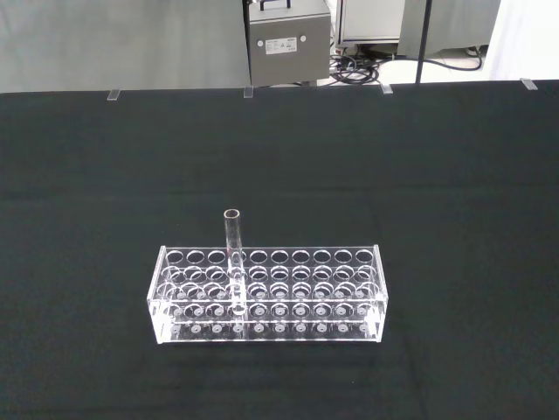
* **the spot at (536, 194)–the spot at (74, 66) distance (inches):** 51.6
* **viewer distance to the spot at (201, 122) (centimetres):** 95.9
